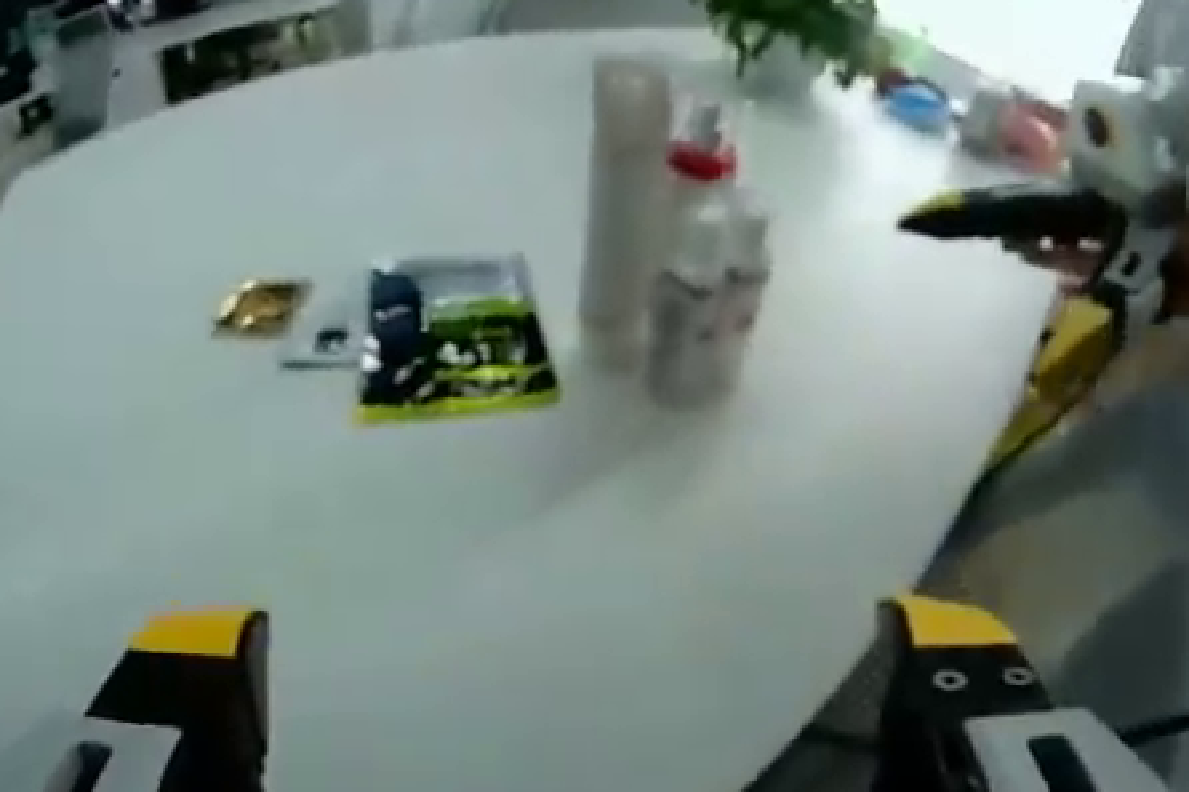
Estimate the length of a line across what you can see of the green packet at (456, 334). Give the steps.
Real span ≈ 11.9 cm
Opposite edges: (362, 343), (540, 327)
Span in the image = √((540 - 362)² + (343 - 327)²) = 179 px
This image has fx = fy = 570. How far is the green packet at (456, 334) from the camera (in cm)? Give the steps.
Distance = focal length × real span / span in the image = 570 × 11.9 / 179 = 37.9 cm
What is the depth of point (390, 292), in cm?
40.0
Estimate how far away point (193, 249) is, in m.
0.443
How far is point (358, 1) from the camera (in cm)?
236.0
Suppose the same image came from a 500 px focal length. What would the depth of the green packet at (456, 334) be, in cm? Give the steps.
Distance = focal length × real span / span in the image = 500 × 11.9 / 179 = 33.2 cm
